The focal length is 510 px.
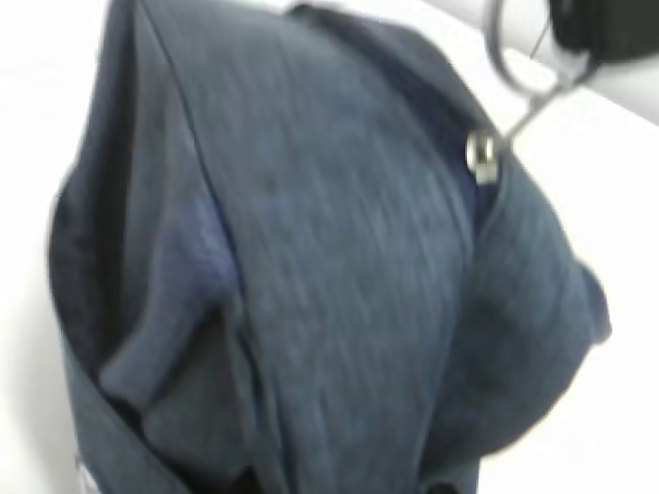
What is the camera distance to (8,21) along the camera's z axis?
381 millimetres

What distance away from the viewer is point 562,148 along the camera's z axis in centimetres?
45.6

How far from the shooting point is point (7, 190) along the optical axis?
311 mm

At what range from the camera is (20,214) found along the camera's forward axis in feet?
1.00

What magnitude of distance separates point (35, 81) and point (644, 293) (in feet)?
1.50

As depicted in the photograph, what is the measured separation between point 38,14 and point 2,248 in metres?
0.21

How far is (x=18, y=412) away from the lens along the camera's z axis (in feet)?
0.81

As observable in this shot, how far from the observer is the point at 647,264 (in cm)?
38.9

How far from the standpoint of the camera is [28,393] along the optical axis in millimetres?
254

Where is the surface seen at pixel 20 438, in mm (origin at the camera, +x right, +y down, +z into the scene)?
(-143, 89, 243)

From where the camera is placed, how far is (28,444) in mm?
242

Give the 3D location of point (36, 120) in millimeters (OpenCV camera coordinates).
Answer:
(-197, -85, 348)

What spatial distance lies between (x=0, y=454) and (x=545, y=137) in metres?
0.45

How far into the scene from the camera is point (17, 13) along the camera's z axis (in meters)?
0.39

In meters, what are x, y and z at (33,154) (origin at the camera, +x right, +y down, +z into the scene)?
(-0.190, -0.059, 0.333)
